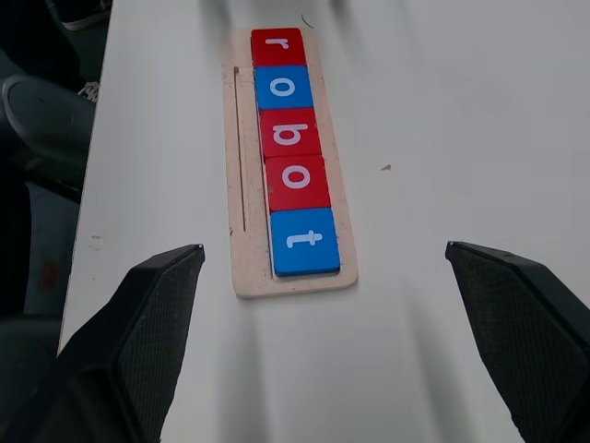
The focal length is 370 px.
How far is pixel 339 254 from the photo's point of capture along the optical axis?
17.5cm

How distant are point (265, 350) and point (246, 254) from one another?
4.4cm

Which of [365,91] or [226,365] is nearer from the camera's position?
[226,365]

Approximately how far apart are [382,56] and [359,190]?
0.323 ft

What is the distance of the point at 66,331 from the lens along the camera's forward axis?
0.164 metres

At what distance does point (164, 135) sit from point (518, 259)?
0.184 meters

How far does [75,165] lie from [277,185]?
290 mm

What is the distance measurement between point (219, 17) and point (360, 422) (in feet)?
0.820

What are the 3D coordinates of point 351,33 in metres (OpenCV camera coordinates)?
(0.041, -0.124, 0.238)

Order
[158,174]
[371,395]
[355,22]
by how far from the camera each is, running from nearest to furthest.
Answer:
[371,395] → [158,174] → [355,22]

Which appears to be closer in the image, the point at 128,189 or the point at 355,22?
the point at 128,189

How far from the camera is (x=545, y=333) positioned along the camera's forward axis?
65mm

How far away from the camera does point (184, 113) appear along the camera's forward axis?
211 millimetres

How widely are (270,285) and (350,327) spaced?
0.137ft

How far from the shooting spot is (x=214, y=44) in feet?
0.760

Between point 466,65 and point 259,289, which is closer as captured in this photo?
point 259,289

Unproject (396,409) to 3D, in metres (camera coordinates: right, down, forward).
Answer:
(0.046, 0.082, 0.157)

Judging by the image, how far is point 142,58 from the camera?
227mm

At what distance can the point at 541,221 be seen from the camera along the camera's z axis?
0.634 feet

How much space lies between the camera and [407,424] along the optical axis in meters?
0.155

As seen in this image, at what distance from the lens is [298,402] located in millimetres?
157

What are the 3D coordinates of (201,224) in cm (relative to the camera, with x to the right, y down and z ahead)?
(-4.5, 0.2, 18.6)

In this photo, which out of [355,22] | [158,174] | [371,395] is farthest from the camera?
[355,22]
